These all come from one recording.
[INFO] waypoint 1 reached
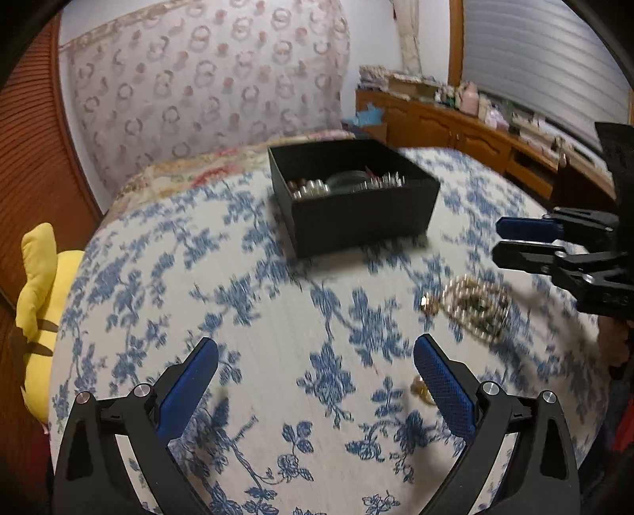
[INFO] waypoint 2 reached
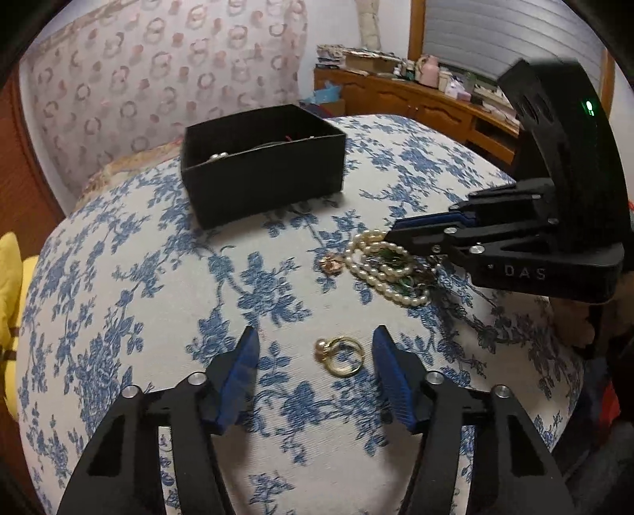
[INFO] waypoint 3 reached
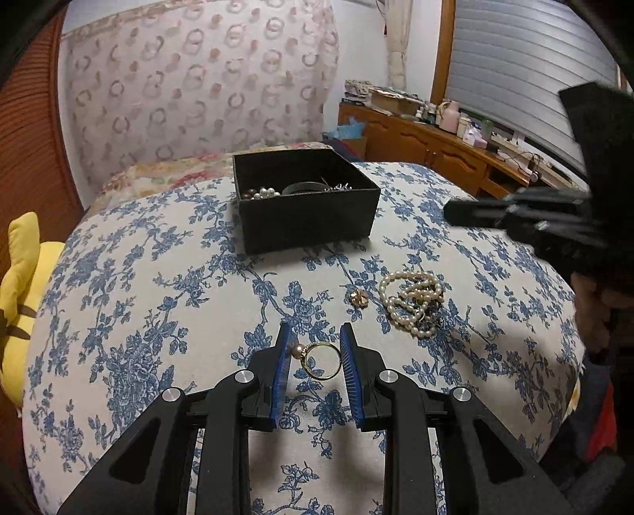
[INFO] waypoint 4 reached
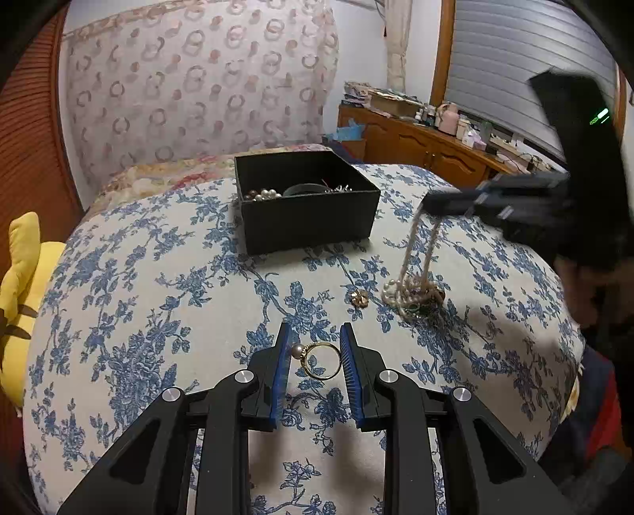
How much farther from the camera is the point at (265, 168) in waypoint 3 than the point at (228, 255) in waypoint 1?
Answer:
76mm
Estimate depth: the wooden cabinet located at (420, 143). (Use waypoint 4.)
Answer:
around 1353mm
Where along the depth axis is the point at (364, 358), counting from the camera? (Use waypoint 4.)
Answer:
around 91mm
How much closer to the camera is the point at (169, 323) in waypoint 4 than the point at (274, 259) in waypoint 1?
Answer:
39mm
